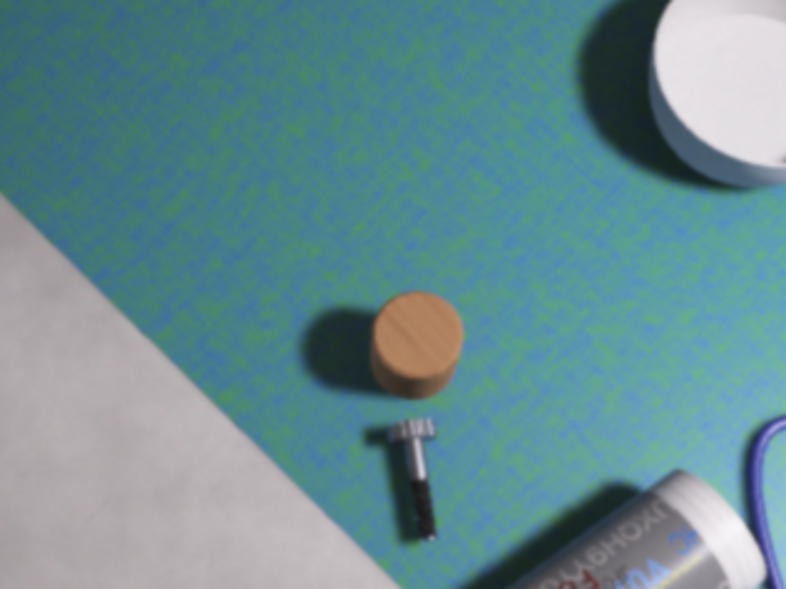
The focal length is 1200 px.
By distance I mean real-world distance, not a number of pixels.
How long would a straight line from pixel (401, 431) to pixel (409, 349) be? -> 3.4 cm.
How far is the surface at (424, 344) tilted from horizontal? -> 0 deg.
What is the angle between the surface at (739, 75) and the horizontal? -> 0 deg.
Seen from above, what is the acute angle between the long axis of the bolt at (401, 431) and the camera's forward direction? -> 13 deg.
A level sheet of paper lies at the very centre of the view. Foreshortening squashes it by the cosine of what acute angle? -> 20 deg.
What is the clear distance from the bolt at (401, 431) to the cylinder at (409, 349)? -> 1.2 cm.
